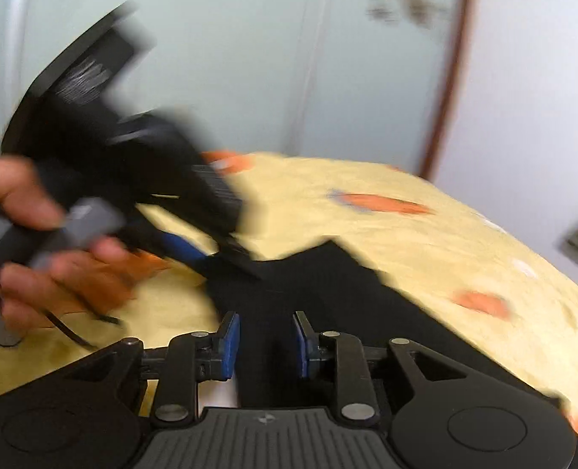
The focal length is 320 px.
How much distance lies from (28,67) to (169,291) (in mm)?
694

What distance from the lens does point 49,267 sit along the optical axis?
0.408ft

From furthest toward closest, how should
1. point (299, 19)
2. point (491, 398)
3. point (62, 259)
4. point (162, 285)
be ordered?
point (299, 19) > point (162, 285) > point (62, 259) > point (491, 398)

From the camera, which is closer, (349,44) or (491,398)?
(491,398)

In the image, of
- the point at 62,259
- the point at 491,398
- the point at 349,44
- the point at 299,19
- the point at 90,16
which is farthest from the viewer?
the point at 349,44

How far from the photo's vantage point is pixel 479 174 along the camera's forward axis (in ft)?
4.108

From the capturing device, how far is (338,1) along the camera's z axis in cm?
77.6

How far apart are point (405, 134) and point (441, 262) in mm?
1051

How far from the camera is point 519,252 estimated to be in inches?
21.07

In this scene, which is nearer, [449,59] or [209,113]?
[209,113]

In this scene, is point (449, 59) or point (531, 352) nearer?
point (531, 352)

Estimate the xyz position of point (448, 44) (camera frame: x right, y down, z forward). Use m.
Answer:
(0.753, -0.883, 1.145)

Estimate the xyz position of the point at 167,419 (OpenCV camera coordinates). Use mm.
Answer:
(-23, 37, 52)

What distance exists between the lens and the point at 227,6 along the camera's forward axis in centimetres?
62.9

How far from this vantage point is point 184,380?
6.6cm

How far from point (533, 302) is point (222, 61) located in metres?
0.823

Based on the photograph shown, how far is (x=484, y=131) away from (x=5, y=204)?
5.135ft

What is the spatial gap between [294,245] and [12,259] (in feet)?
0.872

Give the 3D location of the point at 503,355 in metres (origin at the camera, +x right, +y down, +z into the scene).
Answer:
(0.222, 0.120, 0.252)

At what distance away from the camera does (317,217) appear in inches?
16.29

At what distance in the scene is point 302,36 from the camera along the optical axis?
780mm

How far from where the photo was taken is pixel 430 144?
1392 millimetres

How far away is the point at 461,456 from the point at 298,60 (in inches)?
37.19
